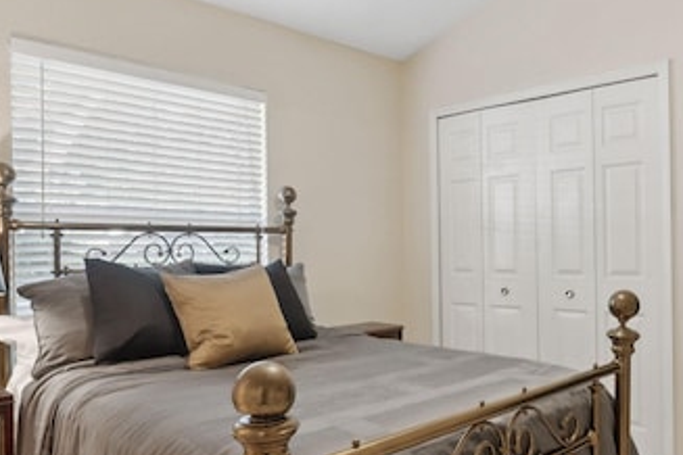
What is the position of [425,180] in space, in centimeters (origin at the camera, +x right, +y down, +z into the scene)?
(59, -31, 416)

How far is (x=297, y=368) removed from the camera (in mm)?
2246

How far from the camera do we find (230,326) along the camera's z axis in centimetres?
235

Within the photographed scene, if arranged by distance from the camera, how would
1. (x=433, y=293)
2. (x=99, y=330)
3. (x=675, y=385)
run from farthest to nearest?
(x=433, y=293), (x=675, y=385), (x=99, y=330)

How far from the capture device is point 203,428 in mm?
1506

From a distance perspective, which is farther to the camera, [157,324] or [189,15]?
[189,15]

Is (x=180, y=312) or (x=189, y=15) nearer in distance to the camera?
(x=180, y=312)

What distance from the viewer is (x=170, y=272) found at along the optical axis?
2680 mm

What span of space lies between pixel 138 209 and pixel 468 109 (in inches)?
78.7

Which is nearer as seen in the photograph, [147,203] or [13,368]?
[13,368]

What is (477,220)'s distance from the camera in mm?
3817

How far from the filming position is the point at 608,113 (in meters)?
3.12

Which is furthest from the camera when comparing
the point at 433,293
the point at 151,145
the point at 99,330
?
the point at 433,293

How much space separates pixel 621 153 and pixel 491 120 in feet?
2.97

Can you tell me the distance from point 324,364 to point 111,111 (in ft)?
5.52

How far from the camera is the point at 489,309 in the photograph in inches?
146

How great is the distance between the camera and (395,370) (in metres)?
2.12

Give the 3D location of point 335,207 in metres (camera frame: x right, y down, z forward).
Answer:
(-0.01, -0.12, 3.96)

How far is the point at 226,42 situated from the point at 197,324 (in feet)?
5.92

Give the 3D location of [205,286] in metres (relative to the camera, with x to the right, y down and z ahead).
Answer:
(-0.50, 0.23, 2.47)

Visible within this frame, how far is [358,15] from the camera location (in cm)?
373

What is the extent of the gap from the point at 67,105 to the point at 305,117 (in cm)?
129

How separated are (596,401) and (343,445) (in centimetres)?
82
